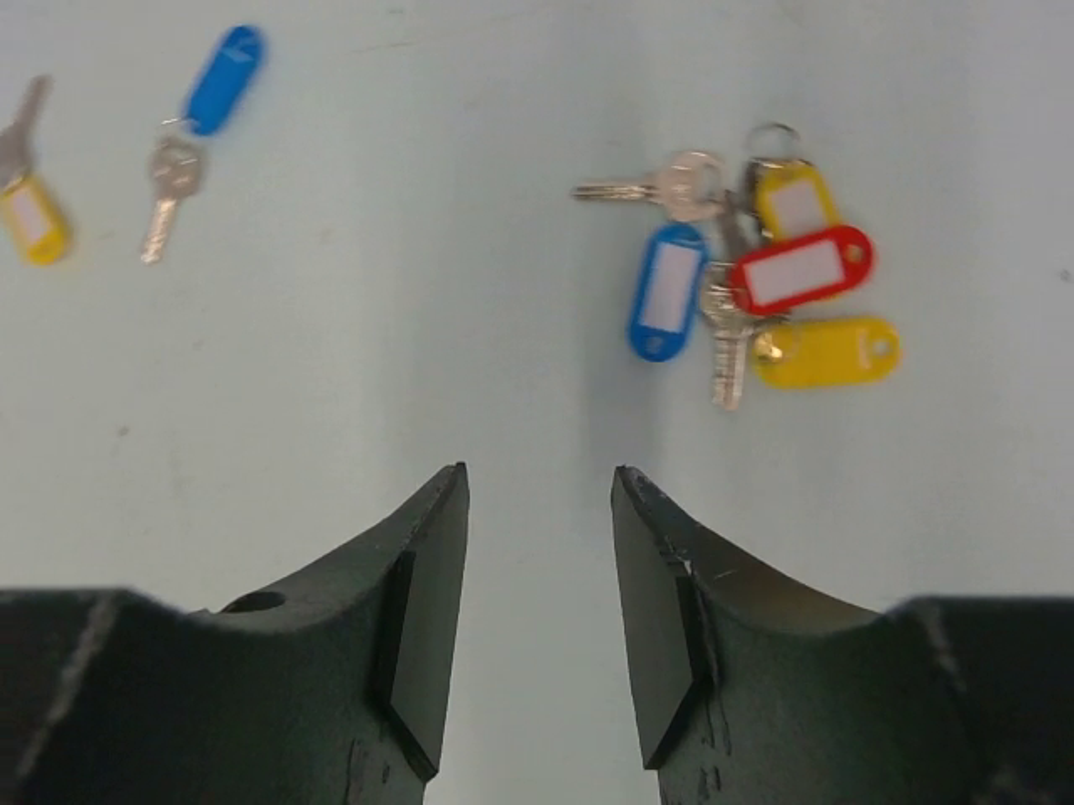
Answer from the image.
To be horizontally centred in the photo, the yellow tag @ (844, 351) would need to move left.
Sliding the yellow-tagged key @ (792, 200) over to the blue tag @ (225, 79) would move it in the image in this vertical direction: up.
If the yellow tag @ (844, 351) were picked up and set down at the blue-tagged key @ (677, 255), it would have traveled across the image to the left.
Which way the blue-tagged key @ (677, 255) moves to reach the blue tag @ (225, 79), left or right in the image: left.
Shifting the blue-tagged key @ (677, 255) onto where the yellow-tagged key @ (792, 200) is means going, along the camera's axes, 3.8 centimetres right, 1.7 centimetres up and 1.0 centimetres back.
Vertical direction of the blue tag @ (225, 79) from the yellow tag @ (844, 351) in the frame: up
